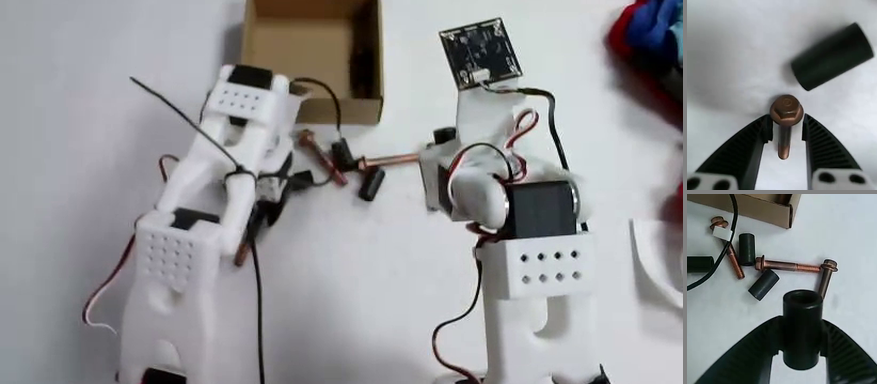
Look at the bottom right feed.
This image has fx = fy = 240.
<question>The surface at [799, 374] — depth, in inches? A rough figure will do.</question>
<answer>About 10 inches from the camera.</answer>
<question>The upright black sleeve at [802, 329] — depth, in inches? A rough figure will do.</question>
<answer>About 5 inches from the camera.</answer>
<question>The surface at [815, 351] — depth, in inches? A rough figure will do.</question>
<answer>About 5 inches from the camera.</answer>
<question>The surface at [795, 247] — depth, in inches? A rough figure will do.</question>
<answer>About 11 inches from the camera.</answer>
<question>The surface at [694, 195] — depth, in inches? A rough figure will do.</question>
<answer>About 11 inches from the camera.</answer>
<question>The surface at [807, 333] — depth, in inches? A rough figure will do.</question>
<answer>About 5 inches from the camera.</answer>
